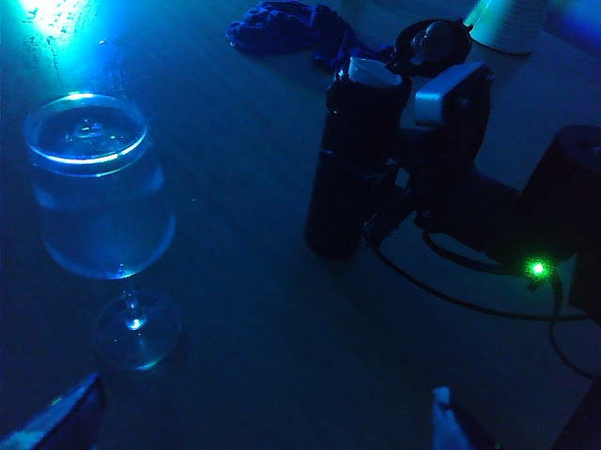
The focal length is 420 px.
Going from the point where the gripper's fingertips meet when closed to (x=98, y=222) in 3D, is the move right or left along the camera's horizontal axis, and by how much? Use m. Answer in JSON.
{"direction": "left", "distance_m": 0.105}

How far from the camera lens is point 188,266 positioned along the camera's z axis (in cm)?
43.3

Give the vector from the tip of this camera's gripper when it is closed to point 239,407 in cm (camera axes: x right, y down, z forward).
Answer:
(-4.8, 11.3, 26.1)

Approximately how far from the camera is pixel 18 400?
0.329 m

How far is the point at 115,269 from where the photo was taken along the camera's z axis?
0.257 m

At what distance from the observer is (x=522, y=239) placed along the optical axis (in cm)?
30.6

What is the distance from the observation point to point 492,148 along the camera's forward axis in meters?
0.658

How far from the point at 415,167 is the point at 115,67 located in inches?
19.82

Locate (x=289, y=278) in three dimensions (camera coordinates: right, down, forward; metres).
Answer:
(-0.020, 0.056, 0.446)

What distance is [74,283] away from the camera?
39.9 centimetres

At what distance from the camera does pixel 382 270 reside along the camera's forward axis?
0.475 metres

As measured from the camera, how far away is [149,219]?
25.2cm

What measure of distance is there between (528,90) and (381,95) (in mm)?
618

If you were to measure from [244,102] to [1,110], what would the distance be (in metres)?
0.306

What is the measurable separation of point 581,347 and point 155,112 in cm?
58.5

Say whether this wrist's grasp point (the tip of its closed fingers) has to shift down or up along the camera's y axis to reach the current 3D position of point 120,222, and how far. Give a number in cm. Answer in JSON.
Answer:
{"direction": "up", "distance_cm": 4.0}

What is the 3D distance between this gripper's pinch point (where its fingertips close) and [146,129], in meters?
0.180

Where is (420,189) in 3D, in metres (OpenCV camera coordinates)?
(0.086, -0.028, 0.329)

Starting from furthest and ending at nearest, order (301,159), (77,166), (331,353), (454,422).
(301,159)
(331,353)
(77,166)
(454,422)

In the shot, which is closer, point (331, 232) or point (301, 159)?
point (331, 232)

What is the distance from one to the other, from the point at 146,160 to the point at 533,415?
396mm

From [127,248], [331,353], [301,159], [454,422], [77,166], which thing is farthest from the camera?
[301,159]

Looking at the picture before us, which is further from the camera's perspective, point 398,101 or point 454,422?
point 398,101

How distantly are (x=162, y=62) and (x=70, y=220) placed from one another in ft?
1.652

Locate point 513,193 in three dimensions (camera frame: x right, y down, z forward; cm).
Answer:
(15.3, -2.4, 31.9)

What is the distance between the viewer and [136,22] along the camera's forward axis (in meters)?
0.717
